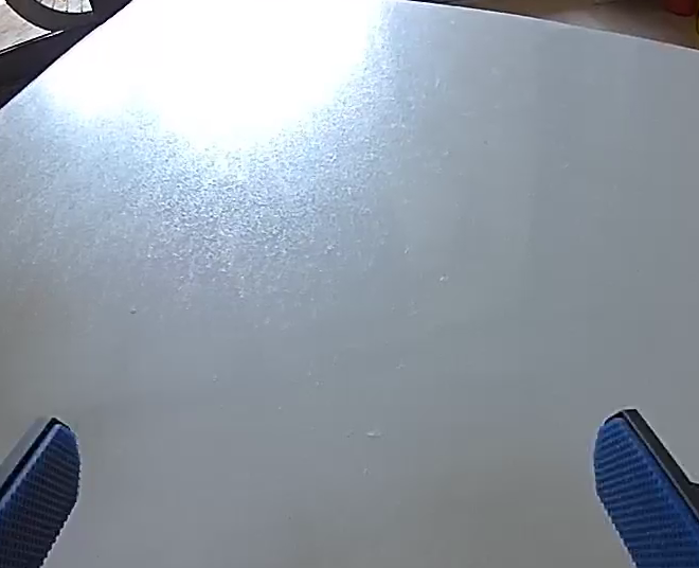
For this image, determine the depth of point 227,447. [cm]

Depth: 30 cm.

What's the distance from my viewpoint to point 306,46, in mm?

Its depth is about 523 mm.

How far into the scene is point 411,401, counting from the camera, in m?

0.30 m.

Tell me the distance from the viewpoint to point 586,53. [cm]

47 cm, roughly.

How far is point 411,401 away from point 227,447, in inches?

It comes to 3 in.

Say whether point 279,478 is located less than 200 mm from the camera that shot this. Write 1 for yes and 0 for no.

0

